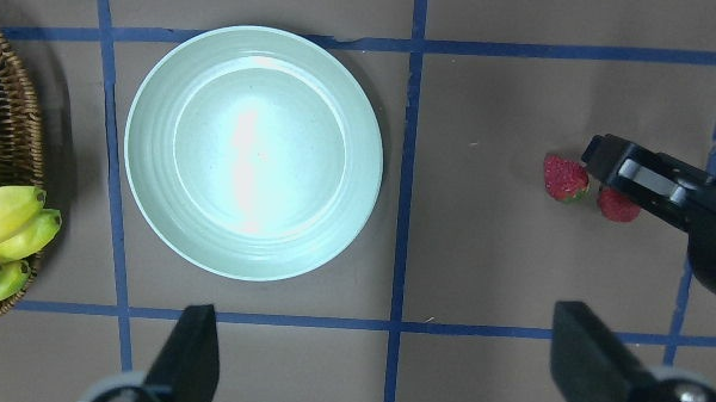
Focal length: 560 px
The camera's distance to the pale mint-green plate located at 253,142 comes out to 43.5 cm.
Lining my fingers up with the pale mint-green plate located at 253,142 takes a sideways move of 8.8 cm to the left.
